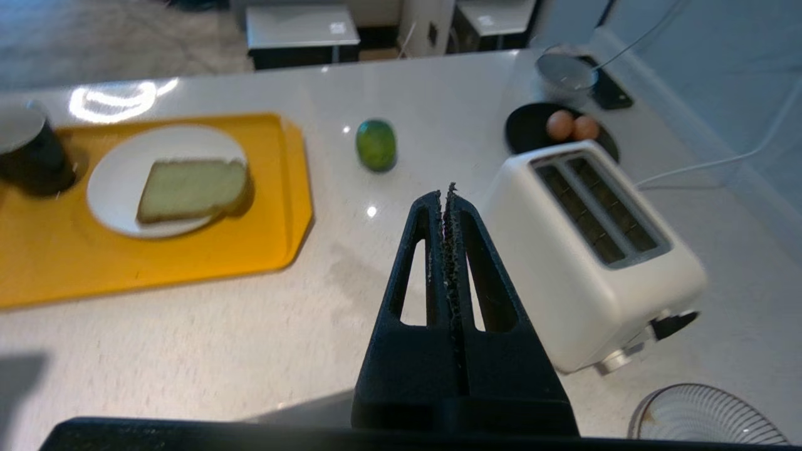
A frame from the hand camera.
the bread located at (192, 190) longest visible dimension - 139mm
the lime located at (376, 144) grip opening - 62mm
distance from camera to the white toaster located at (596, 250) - 387mm
